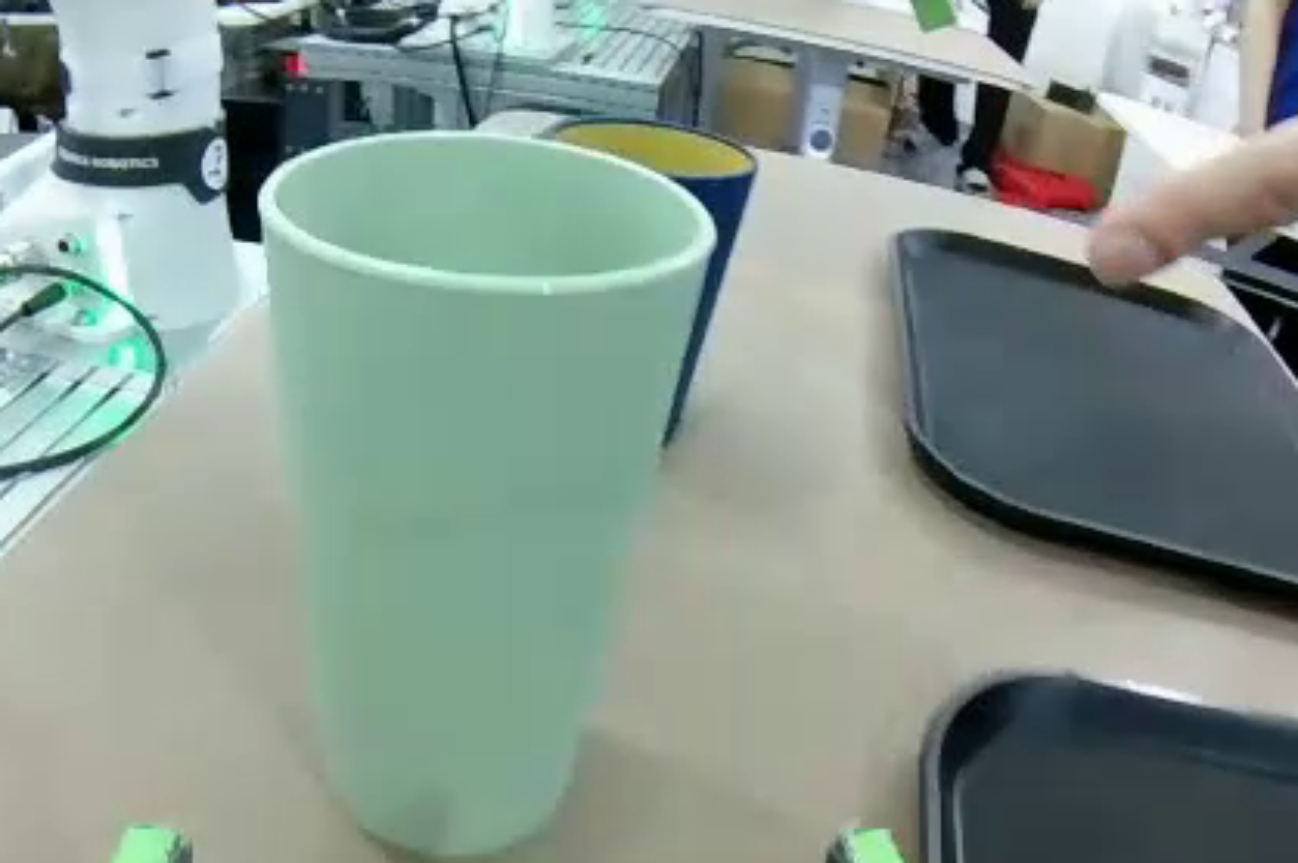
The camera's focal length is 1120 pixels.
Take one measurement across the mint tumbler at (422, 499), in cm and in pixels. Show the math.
Real size ≈ 16.6 cm
Edges: (350, 806), (507, 138)
Size in the image = sqrt((507 - 350)^2 + (806 - 138)^2) = 686 px
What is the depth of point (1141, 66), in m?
3.834
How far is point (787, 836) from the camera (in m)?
0.291
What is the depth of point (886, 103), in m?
3.248
